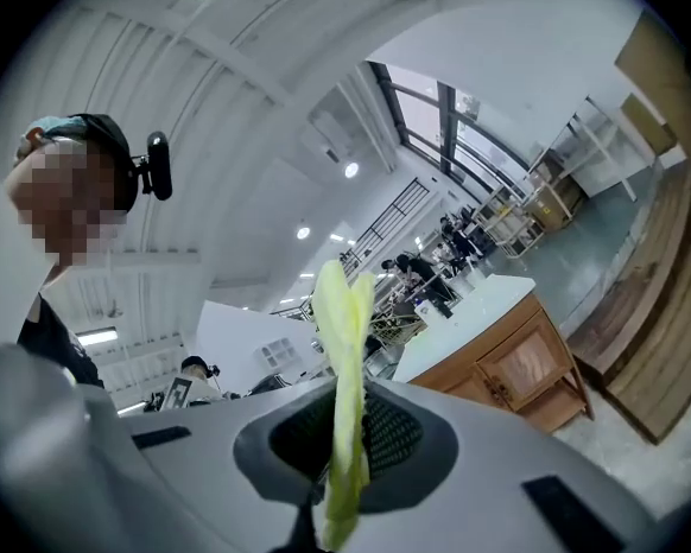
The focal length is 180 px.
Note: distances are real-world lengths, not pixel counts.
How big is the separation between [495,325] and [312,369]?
461.1cm

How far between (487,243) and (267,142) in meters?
4.83

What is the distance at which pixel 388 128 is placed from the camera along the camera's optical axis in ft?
14.69

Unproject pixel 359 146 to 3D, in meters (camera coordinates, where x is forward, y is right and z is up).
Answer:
(4.833, 0.388, 3.986)

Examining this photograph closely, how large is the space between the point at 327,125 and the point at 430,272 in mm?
4300

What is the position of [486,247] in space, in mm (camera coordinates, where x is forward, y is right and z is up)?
(3734, 3493, 775)

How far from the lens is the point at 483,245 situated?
377.3cm

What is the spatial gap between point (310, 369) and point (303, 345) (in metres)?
0.75

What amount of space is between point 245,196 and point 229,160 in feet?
1.26

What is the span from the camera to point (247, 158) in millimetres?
1392

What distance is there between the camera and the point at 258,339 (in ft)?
12.91

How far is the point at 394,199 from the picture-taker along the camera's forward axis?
6.20 meters

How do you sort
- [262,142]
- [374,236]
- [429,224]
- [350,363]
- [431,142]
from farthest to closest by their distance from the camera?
1. [374,236]
2. [429,224]
3. [431,142]
4. [262,142]
5. [350,363]

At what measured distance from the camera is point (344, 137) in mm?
4313

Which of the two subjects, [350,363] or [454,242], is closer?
[350,363]

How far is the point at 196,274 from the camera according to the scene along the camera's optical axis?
1.93 meters

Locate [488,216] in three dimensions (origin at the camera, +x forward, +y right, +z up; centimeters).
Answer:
(203.1, 198.0, 86.8)

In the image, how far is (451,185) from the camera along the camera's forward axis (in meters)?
4.72

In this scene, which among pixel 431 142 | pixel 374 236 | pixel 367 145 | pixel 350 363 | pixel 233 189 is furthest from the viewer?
pixel 374 236

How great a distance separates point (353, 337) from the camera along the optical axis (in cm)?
8.6

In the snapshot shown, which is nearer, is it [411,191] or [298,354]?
[298,354]

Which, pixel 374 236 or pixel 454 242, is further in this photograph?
pixel 374 236

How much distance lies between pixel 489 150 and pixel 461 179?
6.188 feet
